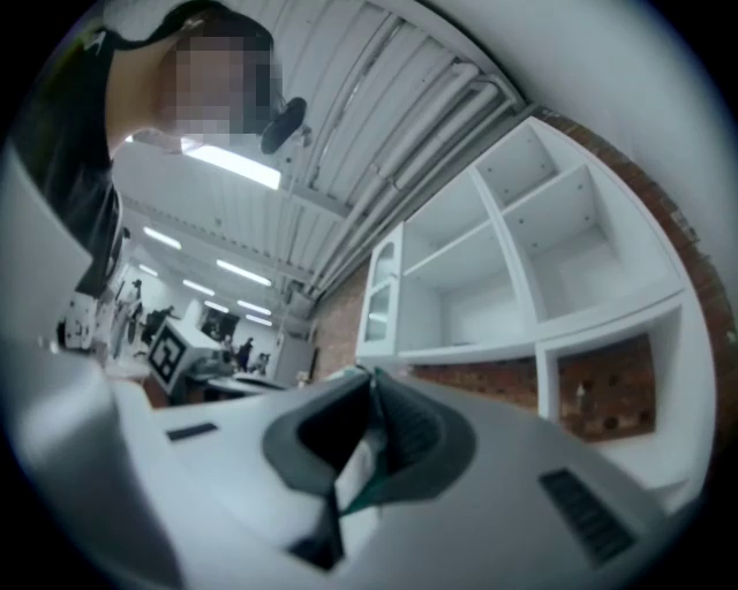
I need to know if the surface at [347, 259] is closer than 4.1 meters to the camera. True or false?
True.

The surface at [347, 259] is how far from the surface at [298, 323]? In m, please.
2.01 meters.

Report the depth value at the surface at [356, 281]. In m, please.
2.18 meters.

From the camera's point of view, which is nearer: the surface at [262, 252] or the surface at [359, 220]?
The surface at [359, 220].

